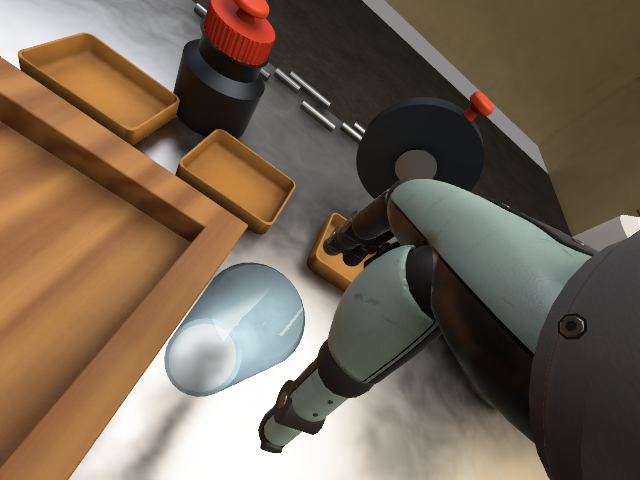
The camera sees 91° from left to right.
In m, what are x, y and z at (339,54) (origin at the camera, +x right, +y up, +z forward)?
(0.191, 1.815, 3.058)

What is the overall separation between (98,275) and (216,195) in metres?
0.139

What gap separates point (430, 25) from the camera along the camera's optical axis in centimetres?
520.2

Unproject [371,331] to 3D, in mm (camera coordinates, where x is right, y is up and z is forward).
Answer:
(15, -27, 92)

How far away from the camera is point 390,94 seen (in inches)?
128.21

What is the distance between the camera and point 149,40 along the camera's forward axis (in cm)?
43.8

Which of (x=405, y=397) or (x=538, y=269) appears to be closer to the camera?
(x=538, y=269)

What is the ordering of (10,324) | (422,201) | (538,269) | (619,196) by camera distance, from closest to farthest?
(538,269) < (422,201) < (10,324) < (619,196)

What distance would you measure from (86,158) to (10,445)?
20.2 centimetres

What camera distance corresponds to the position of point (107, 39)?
39.8cm

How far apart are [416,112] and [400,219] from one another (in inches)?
12.97

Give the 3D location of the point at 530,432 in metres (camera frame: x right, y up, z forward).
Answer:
(0.041, -0.037, 0.060)

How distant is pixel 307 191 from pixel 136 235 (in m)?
0.243

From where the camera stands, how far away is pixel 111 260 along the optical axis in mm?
253

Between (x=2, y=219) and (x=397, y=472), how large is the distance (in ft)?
1.352

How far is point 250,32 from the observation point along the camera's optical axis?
32.9 cm

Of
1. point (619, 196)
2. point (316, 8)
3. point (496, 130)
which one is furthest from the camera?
point (496, 130)

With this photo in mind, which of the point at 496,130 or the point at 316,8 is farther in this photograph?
the point at 496,130

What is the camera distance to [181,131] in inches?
15.31

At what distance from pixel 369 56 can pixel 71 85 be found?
3.750m

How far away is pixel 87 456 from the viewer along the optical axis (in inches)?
8.27

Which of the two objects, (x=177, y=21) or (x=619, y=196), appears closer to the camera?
(x=177, y=21)

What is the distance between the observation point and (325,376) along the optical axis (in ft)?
0.352
